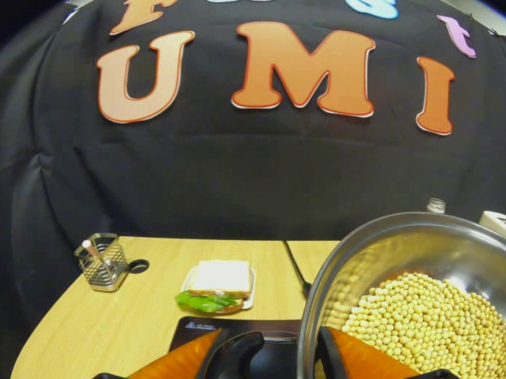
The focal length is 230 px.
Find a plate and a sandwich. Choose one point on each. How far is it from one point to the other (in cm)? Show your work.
Plate: pixel (249, 300), depth ≈ 38.8 cm
Sandwich: pixel (217, 293), depth ≈ 36.1 cm
Gap across the image ≈ 5.6 cm
Depth gap = 38.8 − 36.1 = 2.7 cm
Distance = √(gap across the image² + depth gap²) = √(5.6² + 2.7²) = 6.2 cm
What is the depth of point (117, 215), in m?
0.63
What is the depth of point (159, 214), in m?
0.62
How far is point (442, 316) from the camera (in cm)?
16.2
